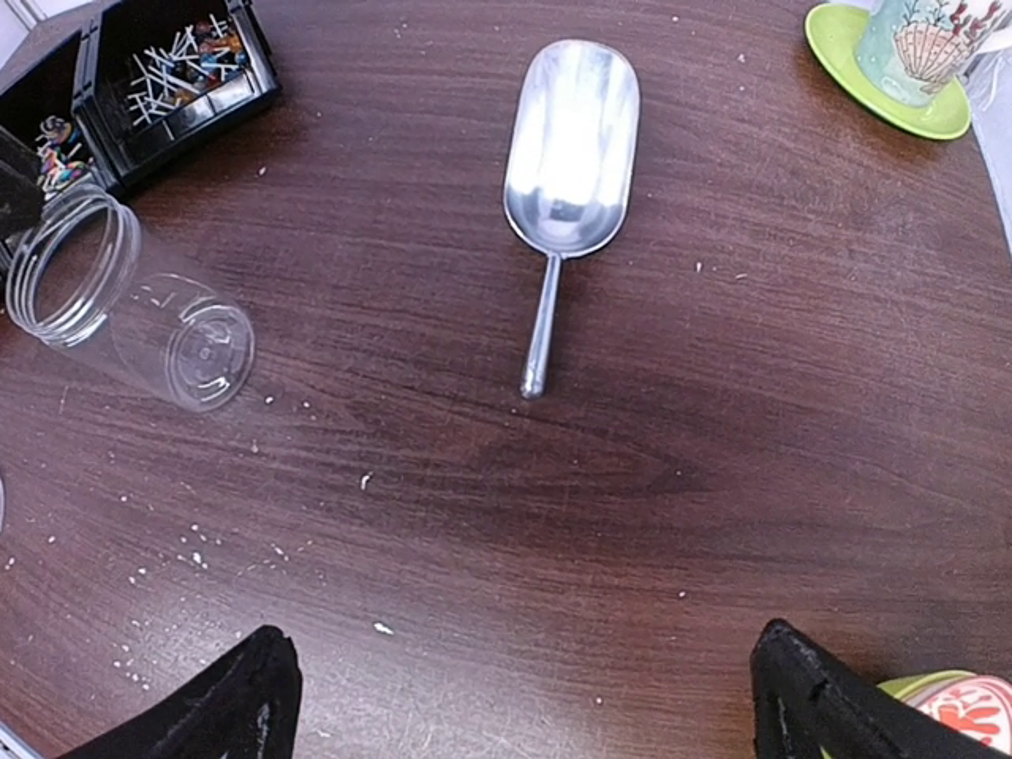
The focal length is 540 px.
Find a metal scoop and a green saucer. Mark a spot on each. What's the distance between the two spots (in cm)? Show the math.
Metal scoop: at (571, 149), depth ≈ 23.3 cm
Green saucer: at (854, 73), depth ≈ 29.9 cm
Offset in the image plane ≈ 25.7 cm
Depth offset = 29.9 - 23.3 = 6.6 cm
Distance = √(offset in the image plane² + depth offset²) = √(25.7² + 6.6²) = 26.5 cm
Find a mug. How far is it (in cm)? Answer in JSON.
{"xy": [927, 40], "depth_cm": 23.3}
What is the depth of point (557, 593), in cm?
22.0
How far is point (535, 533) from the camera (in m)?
0.228
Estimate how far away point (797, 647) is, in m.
0.076
